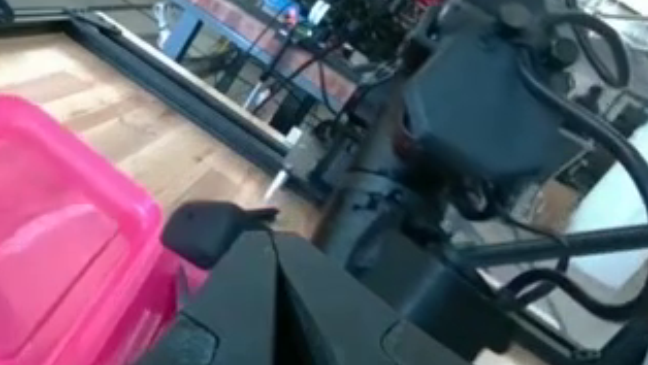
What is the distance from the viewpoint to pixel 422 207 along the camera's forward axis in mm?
337

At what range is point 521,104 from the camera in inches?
11.58

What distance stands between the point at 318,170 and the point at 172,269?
400 mm

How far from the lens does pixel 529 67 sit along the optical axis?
29.6 cm

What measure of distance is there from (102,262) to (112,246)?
0.070 ft

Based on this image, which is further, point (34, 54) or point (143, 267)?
point (34, 54)

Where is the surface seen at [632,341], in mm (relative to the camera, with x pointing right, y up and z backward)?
(314, -164, -757)

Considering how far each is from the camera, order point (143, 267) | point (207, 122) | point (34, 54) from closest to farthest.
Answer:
1. point (143, 267)
2. point (34, 54)
3. point (207, 122)

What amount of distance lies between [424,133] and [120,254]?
0.743ft

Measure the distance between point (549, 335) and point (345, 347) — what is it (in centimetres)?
78.3

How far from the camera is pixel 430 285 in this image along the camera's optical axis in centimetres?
29.4

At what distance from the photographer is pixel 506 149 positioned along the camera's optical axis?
11.33 inches

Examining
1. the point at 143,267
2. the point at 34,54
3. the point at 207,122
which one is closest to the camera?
the point at 143,267

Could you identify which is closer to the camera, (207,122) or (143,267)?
(143,267)

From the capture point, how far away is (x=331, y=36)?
186.1cm

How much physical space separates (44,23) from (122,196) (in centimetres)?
36.0

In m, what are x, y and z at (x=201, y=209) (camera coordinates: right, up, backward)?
(-0.058, -0.013, -0.310)

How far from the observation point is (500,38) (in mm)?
305

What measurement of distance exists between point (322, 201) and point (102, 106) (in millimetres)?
264

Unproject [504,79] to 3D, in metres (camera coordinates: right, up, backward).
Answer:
(0.074, 0.044, -0.295)

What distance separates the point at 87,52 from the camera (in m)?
0.737

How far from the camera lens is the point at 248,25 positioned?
5.637 ft
